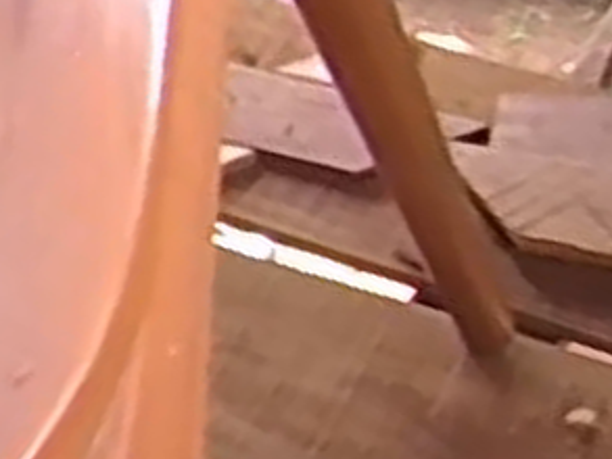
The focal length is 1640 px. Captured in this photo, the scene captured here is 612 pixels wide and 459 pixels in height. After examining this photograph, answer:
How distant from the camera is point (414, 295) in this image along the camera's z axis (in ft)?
3.049

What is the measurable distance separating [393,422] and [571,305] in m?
0.125

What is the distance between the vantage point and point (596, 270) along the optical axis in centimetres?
90.4

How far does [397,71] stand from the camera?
0.801 meters

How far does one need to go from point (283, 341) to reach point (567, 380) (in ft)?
0.507

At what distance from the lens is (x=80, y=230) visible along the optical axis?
0.370m

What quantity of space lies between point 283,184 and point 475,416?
19.8 centimetres

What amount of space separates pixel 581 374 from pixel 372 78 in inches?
7.97

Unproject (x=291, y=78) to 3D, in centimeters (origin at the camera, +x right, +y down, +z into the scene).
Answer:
(-0.9, -9.4, 102.7)

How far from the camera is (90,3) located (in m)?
0.428

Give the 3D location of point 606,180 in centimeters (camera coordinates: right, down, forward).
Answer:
(17.0, -2.8, 92.9)

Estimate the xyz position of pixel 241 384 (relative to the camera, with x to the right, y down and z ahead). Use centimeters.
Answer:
(-3.5, 8.3, 87.9)

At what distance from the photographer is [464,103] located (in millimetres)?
1013

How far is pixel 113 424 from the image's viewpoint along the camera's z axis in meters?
0.351

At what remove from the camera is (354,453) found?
841 mm

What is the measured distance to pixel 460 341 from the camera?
0.892 m
